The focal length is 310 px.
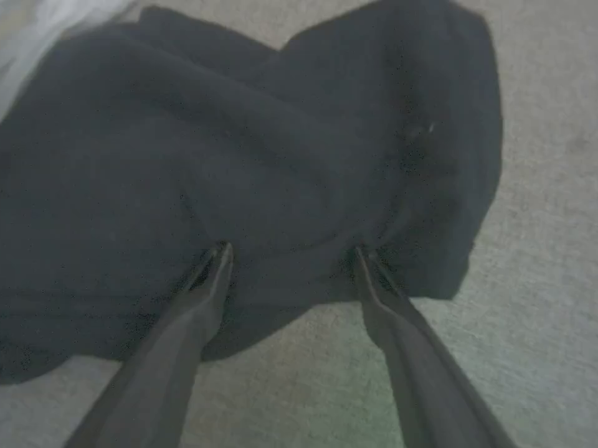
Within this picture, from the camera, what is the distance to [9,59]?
0.106 m

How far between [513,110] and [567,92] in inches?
1.13

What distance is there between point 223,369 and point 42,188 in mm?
93

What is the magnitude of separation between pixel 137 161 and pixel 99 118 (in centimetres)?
2.4

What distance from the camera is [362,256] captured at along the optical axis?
0.097 m

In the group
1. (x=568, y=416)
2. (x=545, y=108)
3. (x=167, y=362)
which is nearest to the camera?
(x=167, y=362)

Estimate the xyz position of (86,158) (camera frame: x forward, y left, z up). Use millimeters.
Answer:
(107, 78, 24)

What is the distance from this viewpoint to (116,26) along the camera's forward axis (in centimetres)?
11.6

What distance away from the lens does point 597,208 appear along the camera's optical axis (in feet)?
0.371

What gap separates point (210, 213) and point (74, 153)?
0.189 feet

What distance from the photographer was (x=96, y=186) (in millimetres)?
106

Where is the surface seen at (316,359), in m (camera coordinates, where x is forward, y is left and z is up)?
(0.102, -0.006, -0.046)

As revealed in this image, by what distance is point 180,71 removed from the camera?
4.21 inches

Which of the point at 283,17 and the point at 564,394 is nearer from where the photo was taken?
the point at 564,394

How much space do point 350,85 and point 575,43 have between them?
114 mm

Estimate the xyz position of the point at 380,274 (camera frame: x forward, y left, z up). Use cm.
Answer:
(9.0, -2.3, -1.5)

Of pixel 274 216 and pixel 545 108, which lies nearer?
pixel 274 216

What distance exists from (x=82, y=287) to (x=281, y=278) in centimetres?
7.0

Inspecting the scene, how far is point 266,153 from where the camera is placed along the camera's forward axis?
0.358 ft

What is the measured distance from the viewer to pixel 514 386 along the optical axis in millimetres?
99

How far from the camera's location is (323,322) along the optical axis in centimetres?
10.5

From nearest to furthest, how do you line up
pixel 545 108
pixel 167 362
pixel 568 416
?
pixel 167 362
pixel 568 416
pixel 545 108
